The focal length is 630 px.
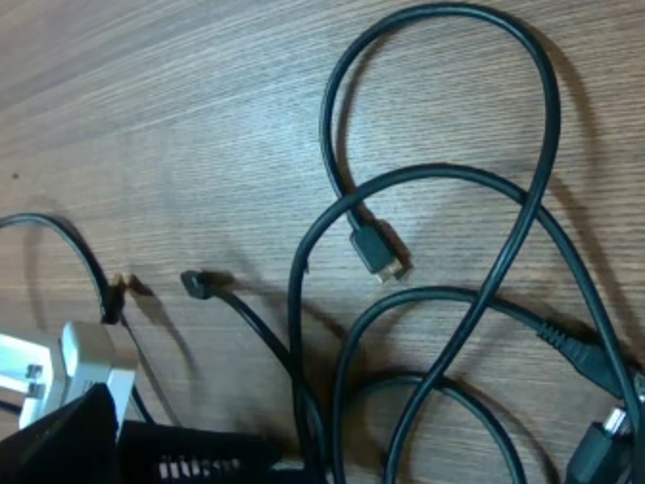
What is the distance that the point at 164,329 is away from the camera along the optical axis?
1.234ft

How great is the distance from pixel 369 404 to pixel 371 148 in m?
0.119

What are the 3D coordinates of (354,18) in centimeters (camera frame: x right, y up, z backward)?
(1.5, 10.6, -28.8)

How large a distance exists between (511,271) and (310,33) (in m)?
0.151

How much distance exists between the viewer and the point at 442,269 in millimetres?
269

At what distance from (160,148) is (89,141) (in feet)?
0.220

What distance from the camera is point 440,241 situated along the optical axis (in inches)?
10.58

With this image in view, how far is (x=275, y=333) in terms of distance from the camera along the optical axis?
1.072ft

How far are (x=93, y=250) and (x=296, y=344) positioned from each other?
0.171 m

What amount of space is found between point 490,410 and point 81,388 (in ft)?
0.527

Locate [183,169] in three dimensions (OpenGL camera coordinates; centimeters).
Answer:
(-7.8, 4.1, -36.0)

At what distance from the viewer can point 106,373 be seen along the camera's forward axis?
0.247m

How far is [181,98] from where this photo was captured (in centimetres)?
35.8

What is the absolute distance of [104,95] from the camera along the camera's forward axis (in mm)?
398

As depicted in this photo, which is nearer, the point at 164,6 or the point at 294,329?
the point at 294,329

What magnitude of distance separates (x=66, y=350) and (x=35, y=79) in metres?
0.265

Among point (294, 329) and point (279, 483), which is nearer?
point (279, 483)

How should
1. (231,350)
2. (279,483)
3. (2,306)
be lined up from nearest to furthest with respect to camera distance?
(279,483) < (231,350) < (2,306)

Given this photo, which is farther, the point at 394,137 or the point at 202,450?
the point at 202,450

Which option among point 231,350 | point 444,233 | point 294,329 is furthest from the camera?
point 231,350

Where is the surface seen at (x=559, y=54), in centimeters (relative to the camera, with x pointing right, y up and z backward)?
(9.3, 7.4, -23.3)

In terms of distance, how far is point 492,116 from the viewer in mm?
251

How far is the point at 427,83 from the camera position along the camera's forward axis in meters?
0.268
